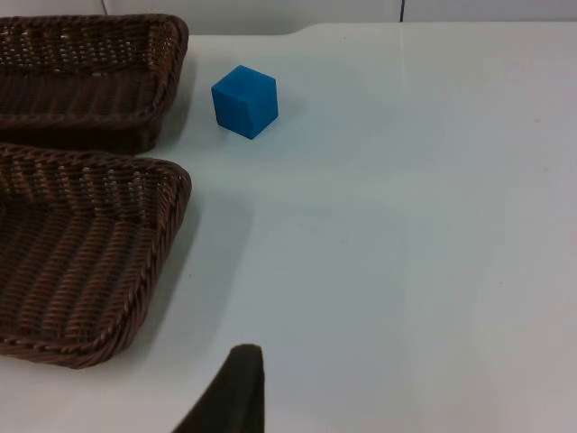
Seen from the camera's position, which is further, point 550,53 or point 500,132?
point 550,53

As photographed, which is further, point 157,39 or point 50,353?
point 157,39

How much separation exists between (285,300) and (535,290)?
20.1 cm

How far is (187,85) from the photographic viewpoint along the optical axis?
0.66 metres

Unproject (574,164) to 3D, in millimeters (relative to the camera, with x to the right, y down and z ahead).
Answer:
(278, -65, 536)

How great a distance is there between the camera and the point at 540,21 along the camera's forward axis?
71.0 centimetres

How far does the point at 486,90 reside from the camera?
61.9 cm

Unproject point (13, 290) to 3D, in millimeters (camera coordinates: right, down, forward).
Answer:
(-226, 48, 459)

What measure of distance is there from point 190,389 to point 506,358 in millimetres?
234

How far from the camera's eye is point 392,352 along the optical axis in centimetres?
41.8

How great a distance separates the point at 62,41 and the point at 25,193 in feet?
0.73

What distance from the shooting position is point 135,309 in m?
0.39

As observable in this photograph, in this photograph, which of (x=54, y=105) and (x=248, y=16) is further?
(x=248, y=16)

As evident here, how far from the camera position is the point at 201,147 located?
1.911ft

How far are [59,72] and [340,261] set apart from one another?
421 mm

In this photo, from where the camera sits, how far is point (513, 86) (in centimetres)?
62.2

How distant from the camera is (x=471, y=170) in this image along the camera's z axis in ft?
1.77
